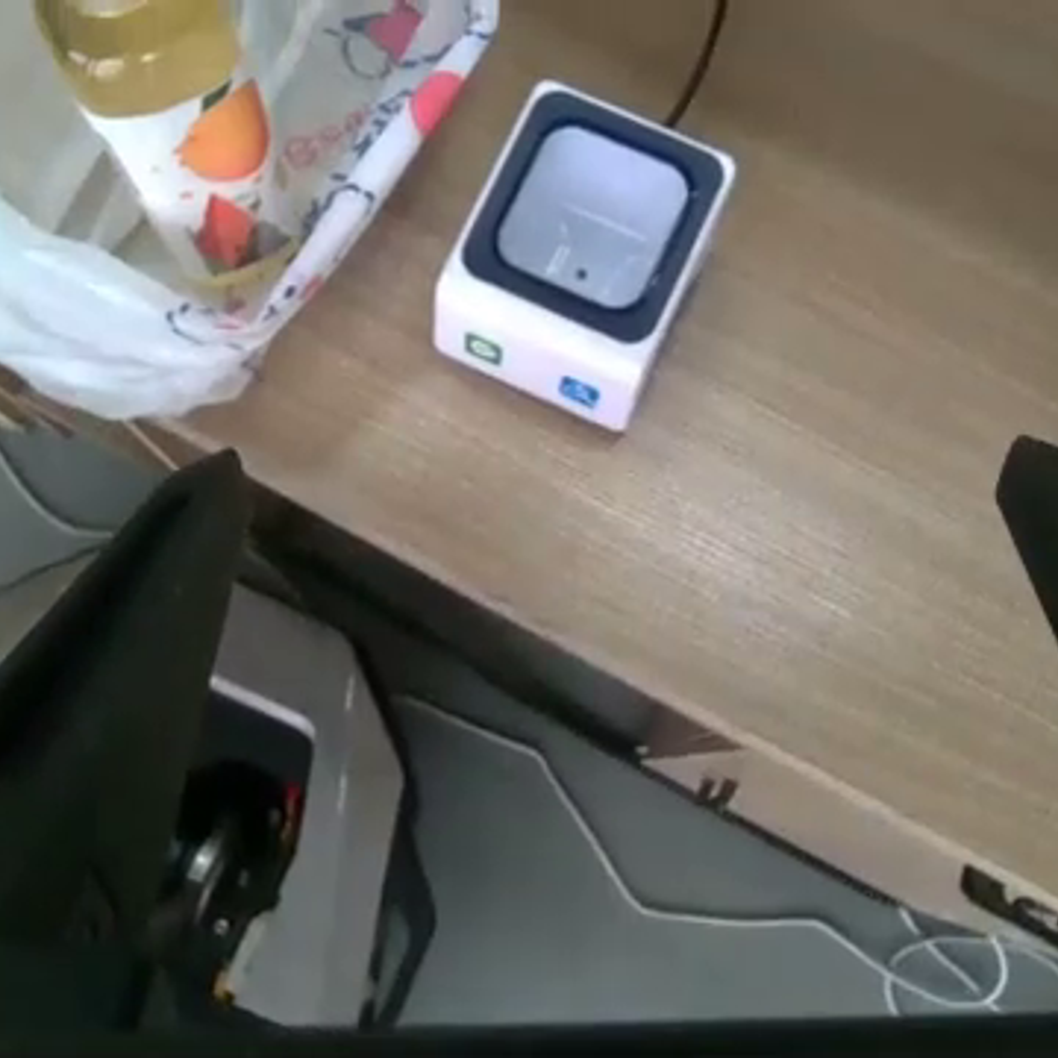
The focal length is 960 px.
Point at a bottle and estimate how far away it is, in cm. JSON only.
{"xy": [151, 57], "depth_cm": 30.8}
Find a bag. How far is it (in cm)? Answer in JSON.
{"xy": [48, 260], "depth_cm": 35.1}
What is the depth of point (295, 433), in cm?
42.9
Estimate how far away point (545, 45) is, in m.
0.489
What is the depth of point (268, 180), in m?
0.396
